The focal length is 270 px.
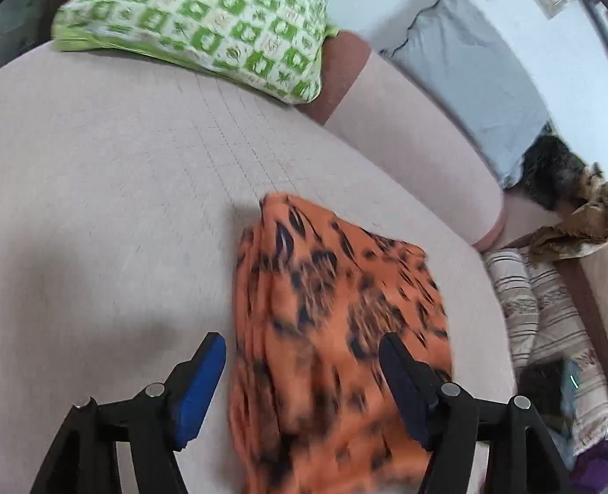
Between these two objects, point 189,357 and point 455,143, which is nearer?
point 189,357

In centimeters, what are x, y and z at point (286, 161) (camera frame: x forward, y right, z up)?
(35.9, -2.3, 11.8)

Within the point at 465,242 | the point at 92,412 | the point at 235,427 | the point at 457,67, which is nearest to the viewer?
the point at 92,412

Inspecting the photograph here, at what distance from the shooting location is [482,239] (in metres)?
0.73

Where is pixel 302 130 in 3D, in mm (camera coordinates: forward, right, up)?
(454, -3, 211)

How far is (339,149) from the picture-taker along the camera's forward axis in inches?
19.78

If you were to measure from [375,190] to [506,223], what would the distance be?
24.72 inches

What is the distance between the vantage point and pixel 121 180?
0.19m

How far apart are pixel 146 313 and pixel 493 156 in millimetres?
923

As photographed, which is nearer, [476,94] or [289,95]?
[289,95]

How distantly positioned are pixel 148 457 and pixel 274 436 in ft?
0.34

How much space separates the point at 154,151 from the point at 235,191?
99mm

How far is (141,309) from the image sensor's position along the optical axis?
15.4 centimetres

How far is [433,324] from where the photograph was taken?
272mm

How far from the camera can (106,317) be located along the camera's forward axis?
0.445 ft

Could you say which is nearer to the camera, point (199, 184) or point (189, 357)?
point (189, 357)

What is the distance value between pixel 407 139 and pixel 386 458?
23.91 inches

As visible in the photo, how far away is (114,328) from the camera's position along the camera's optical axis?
0.14 m

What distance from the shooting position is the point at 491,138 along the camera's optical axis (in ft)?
2.03

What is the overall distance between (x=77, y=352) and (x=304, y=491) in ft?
0.53

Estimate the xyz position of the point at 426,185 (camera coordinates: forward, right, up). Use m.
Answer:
(0.625, 0.311, 0.161)

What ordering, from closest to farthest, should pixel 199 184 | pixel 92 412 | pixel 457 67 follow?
pixel 92 412 < pixel 199 184 < pixel 457 67

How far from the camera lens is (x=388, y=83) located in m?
0.50
